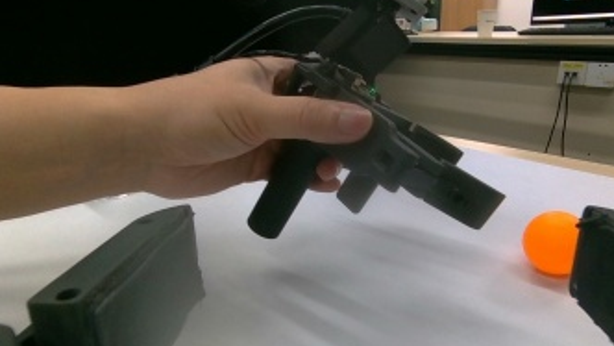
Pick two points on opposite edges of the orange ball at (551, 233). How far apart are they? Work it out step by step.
Real size ~ 3.9 cm
Opposite edges: (551, 211), (551, 274)
Size in the image = 274 - 211 = 63 px
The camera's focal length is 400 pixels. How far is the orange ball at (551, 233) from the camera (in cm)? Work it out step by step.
Distance from the camera = focal length * real size / size in the image = 400 * 3.9 / 63 = 24.8 cm
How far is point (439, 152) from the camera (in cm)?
29.0
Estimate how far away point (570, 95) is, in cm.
139.7
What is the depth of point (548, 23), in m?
1.587
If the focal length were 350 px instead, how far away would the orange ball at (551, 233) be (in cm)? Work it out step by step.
Distance from the camera = focal length * real size / size in the image = 350 * 3.9 / 63 = 21.7 cm
